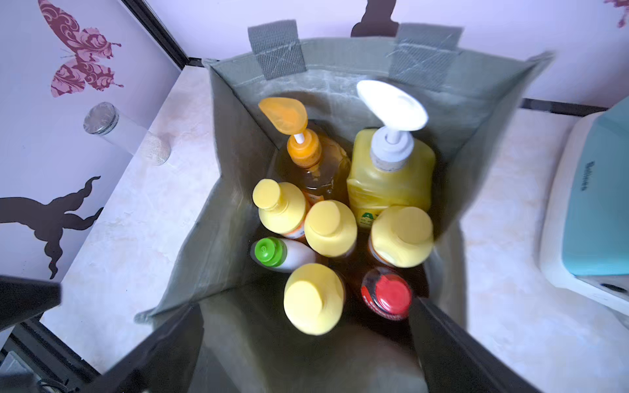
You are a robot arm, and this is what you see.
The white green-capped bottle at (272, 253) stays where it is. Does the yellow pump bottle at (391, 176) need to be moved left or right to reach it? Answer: Left
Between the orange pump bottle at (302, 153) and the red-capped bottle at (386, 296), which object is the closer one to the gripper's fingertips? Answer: The red-capped bottle
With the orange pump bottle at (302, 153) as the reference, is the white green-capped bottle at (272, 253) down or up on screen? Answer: Down
